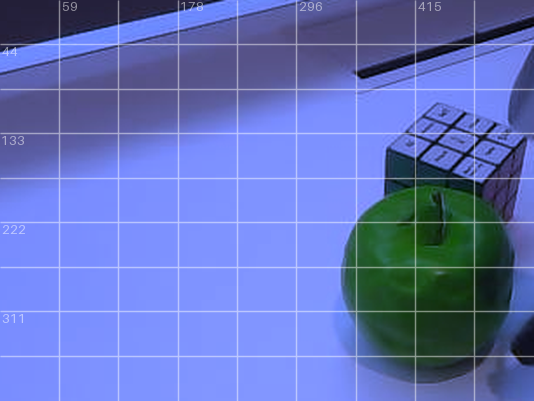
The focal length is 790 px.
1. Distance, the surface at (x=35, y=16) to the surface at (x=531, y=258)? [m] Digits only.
0.375
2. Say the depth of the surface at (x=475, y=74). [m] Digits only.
0.575
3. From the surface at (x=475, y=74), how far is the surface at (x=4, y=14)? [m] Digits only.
0.330
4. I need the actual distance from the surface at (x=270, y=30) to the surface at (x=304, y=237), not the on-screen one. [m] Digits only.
0.255
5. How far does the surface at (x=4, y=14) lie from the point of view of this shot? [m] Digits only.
0.566
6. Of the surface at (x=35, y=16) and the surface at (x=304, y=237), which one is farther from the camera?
surface at (x=35, y=16)
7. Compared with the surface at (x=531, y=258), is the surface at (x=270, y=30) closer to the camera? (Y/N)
N
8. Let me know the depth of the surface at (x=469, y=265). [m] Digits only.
0.329
